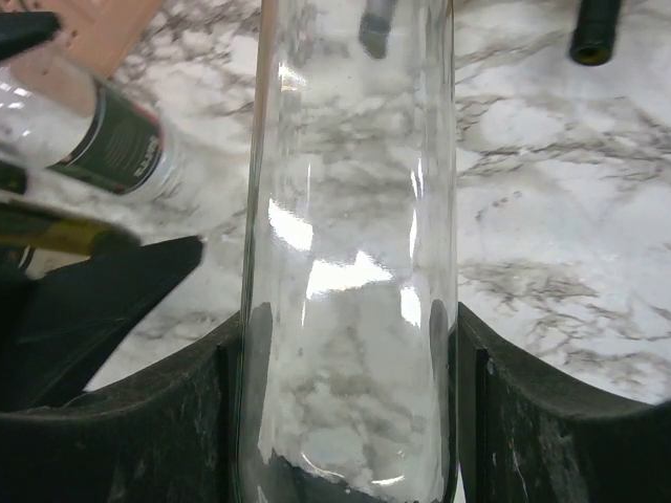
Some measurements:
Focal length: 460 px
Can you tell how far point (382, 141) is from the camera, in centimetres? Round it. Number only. 11
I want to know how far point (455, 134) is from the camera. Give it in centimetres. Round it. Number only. 39
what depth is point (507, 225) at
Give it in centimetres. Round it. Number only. 36
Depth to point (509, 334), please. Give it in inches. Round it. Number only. 14
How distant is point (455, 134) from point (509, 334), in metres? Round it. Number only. 0.18
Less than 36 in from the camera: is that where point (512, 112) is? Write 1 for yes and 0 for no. 1
